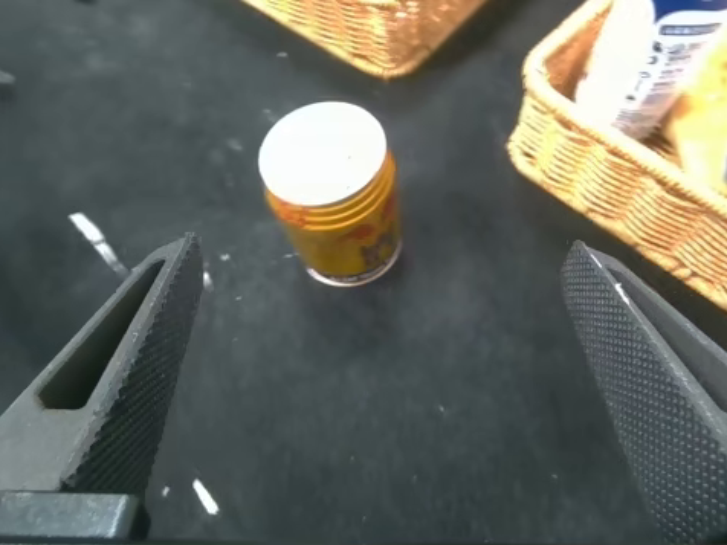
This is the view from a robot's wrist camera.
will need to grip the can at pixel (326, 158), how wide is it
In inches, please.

2.4 inches

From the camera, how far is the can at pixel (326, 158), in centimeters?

23.4 centimeters

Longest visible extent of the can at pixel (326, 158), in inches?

4.2 inches

